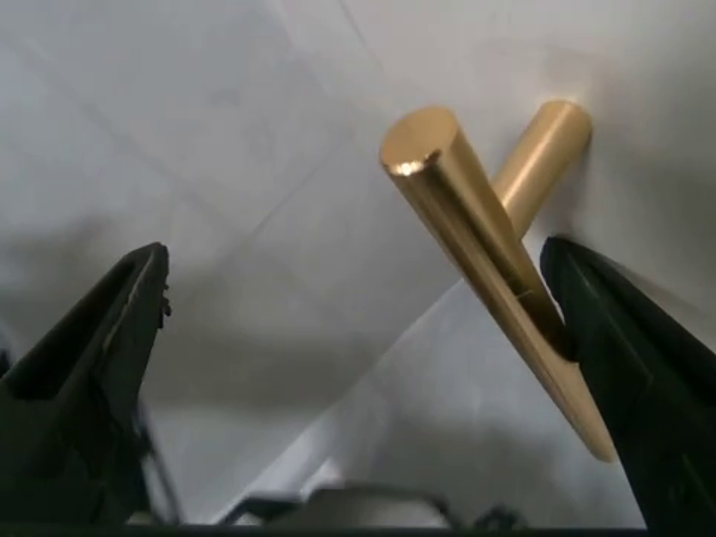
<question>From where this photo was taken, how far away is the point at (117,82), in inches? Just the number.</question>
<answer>17.5</answer>
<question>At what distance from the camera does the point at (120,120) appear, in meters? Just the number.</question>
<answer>0.465</answer>
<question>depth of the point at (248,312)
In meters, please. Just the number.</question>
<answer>0.657</answer>
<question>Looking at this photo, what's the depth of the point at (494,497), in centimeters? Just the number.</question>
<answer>69.2</answer>
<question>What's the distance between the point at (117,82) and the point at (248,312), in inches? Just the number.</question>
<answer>12.9</answer>
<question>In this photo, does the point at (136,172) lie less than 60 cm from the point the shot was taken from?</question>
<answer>Yes</answer>
